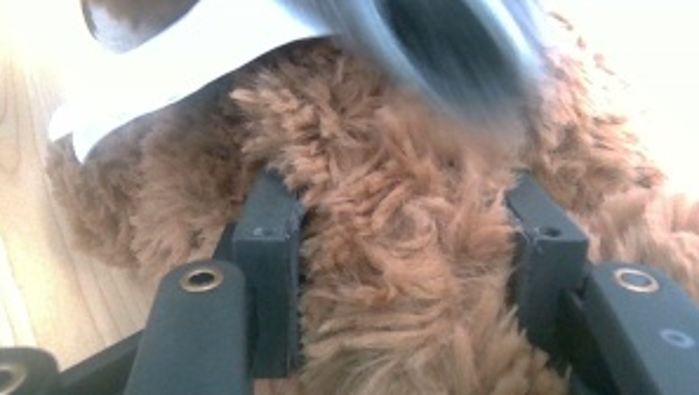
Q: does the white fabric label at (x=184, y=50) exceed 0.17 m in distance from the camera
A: no
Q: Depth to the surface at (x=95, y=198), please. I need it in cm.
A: 12.9 cm
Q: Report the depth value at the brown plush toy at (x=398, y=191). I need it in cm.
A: 8.5 cm
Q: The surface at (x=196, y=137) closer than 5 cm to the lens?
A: no
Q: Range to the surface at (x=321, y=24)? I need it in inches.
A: 3.4 in
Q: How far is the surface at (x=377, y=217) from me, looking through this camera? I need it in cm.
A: 8.3 cm
